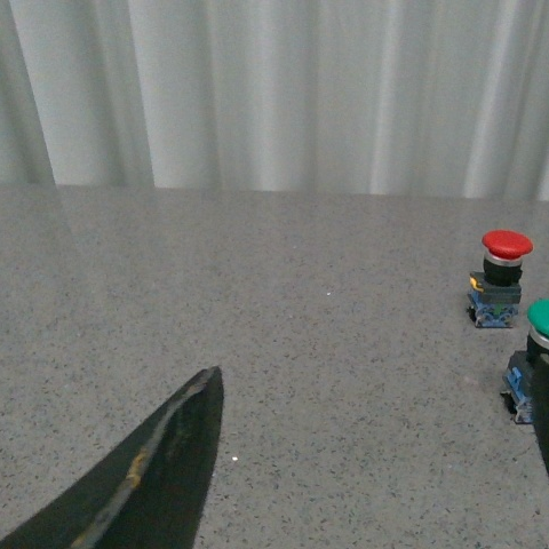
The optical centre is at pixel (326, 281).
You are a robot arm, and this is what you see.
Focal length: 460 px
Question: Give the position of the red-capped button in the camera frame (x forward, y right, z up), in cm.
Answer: 35.2, 13.9, 2.8

